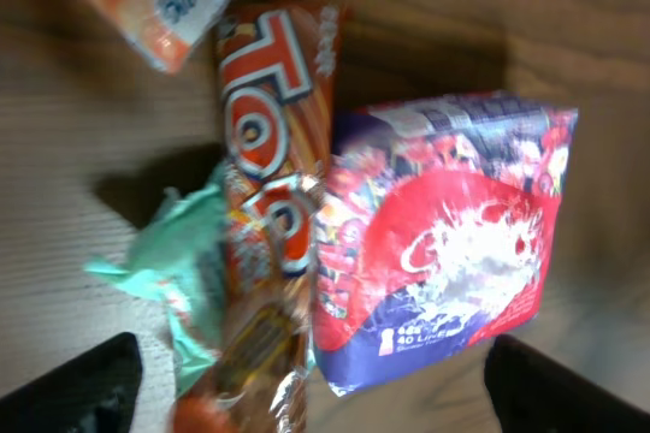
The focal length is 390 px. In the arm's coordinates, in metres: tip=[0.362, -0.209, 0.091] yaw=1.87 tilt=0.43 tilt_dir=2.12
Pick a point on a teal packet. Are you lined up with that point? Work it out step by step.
Teal packet: pixel (170, 271)
Spot straight below the gripper: (256, 275)
Offset right in the picture: about -0.027 m
Offset up in the picture: about -0.002 m
Picture right, in the arm's axes = (cos(yaw), sin(yaw)) = (cos(1.87), sin(1.87)) = (-0.295, 0.956)
Picture up, in the arm's axes = (-sin(yaw), cos(yaw)) = (-0.956, -0.295)
Move = offset right * picture right + offset up * picture up = -0.027 * (-0.295, 0.956) + (-0.002) * (-0.956, -0.295) = (0.010, -0.025) m
Target = tip + move = (0.362, -0.209) + (0.010, -0.025) = (0.372, -0.234) m
Distance to move = sqrt(0.010^2 + (-0.025)^2) = 0.027 m
Lined up (within 0.02 m)? 0.027 >= 0.02, so no
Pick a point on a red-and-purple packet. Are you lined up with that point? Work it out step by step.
Red-and-purple packet: pixel (447, 235)
Spot straight below the gripper: (256, 275)
Offset right in the picture: about 0.078 m
Offset up in the picture: about 0.004 m
Picture right, in the arm's axes = (cos(yaw), sin(yaw)) = (cos(1.87), sin(1.87)) = (-0.295, 0.956)
Picture up, in the arm's axes = (-sin(yaw), cos(yaw)) = (-0.956, -0.295)
Move = offset right * picture right + offset up * picture up = 0.078 * (-0.295, 0.956) + 0.004 * (-0.956, -0.295) = (-0.027, 0.073) m
Target = tip + move = (0.362, -0.209) + (-0.027, 0.073) = (0.335, -0.136) m
Distance to move = sqrt((-0.027)^2 + 0.073^2) = 0.078 m
Lined up (within 0.02 m)? 0.078 >= 0.02, so no
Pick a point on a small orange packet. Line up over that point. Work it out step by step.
Small orange packet: pixel (158, 25)
Spot straight below the gripper: (256, 275)
Offset right in the picture: about -0.021 m
Offset up in the picture: about 0.078 m
Picture right, in the arm's axes = (cos(yaw), sin(yaw)) = (cos(1.87), sin(1.87)) = (-0.295, 0.956)
Picture up, in the arm's axes = (-sin(yaw), cos(yaw)) = (-0.956, -0.295)
Move = offset right * picture right + offset up * picture up = -0.021 * (-0.295, 0.956) + 0.078 * (-0.956, -0.295) = (-0.068, -0.043) m
Target = tip + move = (0.362, -0.209) + (-0.068, -0.043) = (0.294, -0.252) m
Distance to move = sqrt((-0.068)^2 + (-0.043)^2) = 0.080 m
Already lined up (within 0.02 m)? 0.080 >= 0.02, so no
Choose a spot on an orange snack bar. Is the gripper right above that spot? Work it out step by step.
Orange snack bar: pixel (275, 181)
Spot straight below the gripper: (256, 275)
Offset right in the picture: about 0.008 m
Offset up in the picture: about 0.031 m
Picture right, in the arm's axes = (cos(yaw), sin(yaw)) = (cos(1.87), sin(1.87)) = (-0.295, 0.956)
Picture up, in the arm's axes = (-sin(yaw), cos(yaw)) = (-0.956, -0.295)
Move = offset right * picture right + offset up * picture up = 0.008 * (-0.295, 0.956) + 0.031 * (-0.956, -0.295) = (-0.032, -0.001) m
Target = tip + move = (0.362, -0.209) + (-0.032, -0.001) = (0.330, -0.210) m
Distance to move = sqrt((-0.032)^2 + (-0.001)^2) = 0.032 m
Lined up (within 0.02 m)? 0.032 >= 0.02, so no
